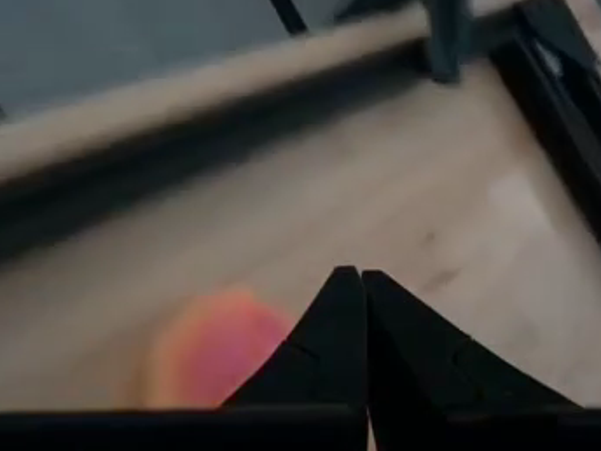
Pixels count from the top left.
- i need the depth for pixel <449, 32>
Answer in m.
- ~0.261 m
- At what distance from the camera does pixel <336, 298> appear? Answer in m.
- ~0.091 m
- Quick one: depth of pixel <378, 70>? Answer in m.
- ~0.247 m
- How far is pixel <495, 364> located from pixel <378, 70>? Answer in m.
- ~0.198 m
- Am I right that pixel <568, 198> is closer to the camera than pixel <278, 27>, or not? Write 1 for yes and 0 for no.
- 1
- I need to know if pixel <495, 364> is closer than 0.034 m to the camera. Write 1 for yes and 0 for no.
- 0
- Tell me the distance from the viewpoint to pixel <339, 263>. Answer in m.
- ~0.223 m
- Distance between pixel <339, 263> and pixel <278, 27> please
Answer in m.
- ~1.302 m
